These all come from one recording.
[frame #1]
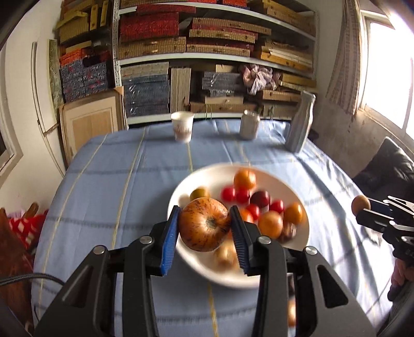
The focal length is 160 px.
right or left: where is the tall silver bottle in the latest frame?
right
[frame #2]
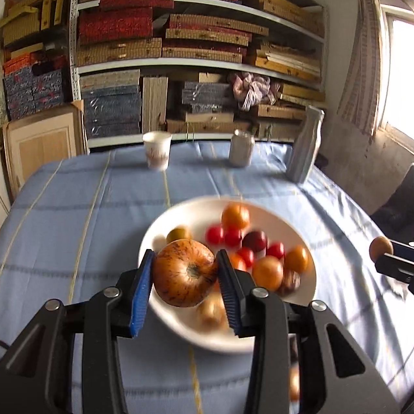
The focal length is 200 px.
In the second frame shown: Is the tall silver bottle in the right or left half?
right
